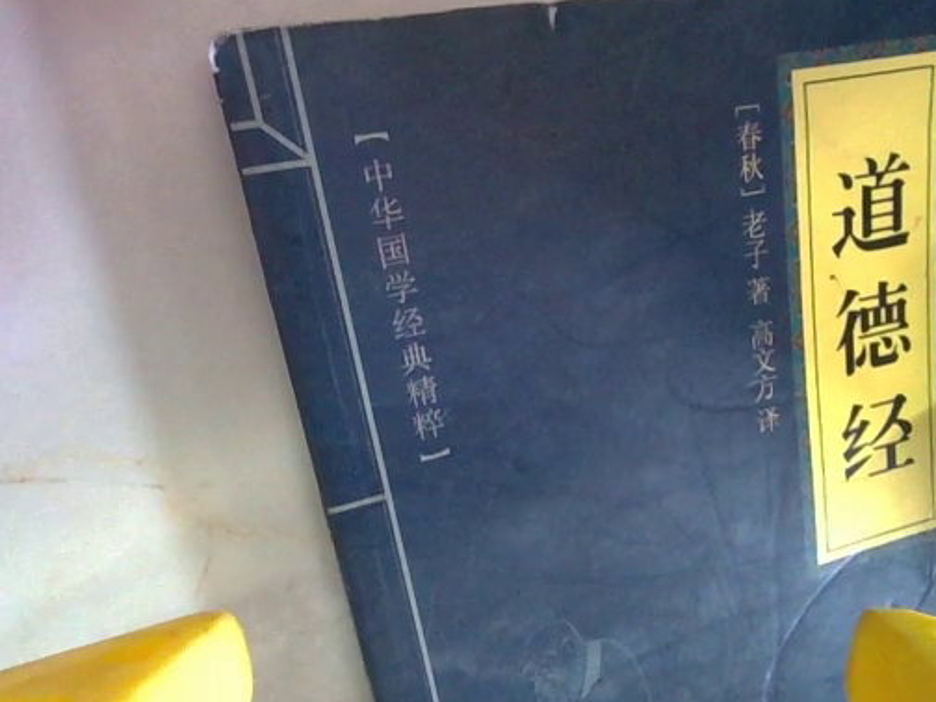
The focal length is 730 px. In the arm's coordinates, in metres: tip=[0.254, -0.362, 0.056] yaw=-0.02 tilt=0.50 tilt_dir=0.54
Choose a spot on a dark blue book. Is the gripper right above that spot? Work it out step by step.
Dark blue book: at (628, 268)
Where the gripper would land: (461, 548)
Error right in the picture ≈ 0.031 m
Error up in the picture ≈ 0.046 m
Picture right, in the arm's axes = (cos(yaw), sin(yaw)) = (cos(-0.02), sin(-0.02)) = (1.000, -0.020)
Picture up, in the arm's axes = (-sin(yaw), cos(yaw)) = (0.020, 1.000)
Move = error right × picture right + error up × picture up = 0.031 × (1.000, -0.020) + 0.046 × (0.020, 1.000) = (0.032, 0.045) m
Target = tip + move = (0.254, -0.362) + (0.032, 0.045) = (0.286, -0.317) m
Distance to move = √(0.032² + 0.045²) = 0.055 m
Lined up (within 0.02 m)? 0.055 ≥ 0.02, so no
